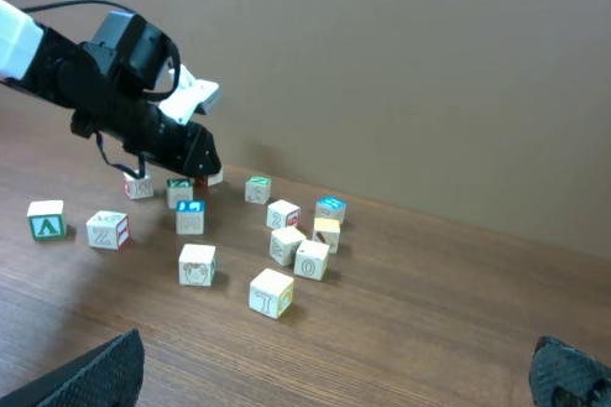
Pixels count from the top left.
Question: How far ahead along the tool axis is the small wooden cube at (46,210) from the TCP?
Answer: ~0.306 metres

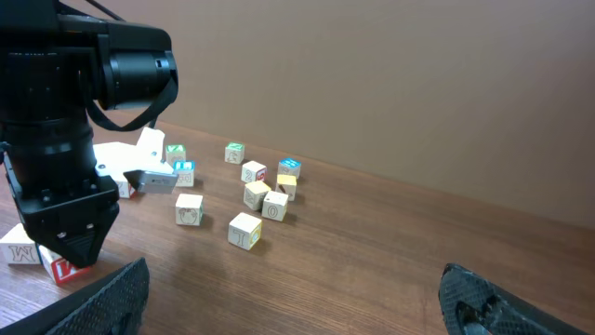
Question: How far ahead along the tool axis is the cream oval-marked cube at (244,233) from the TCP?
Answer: ~0.220 metres

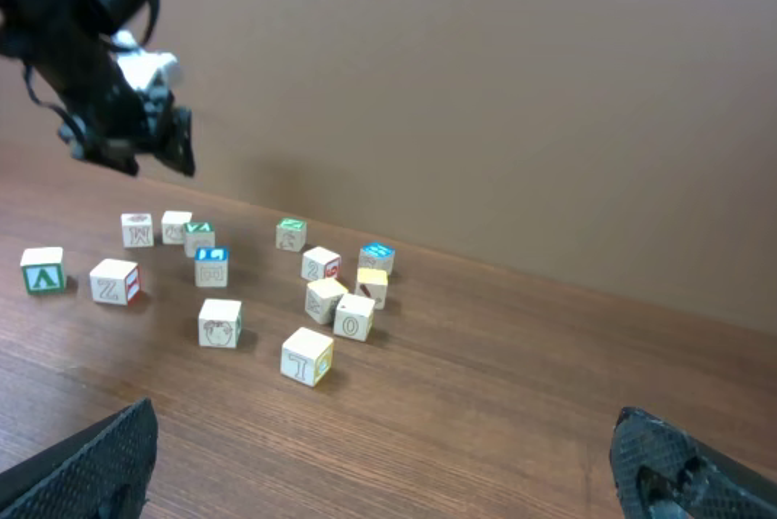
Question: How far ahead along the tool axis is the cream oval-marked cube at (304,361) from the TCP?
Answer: ~0.220 metres

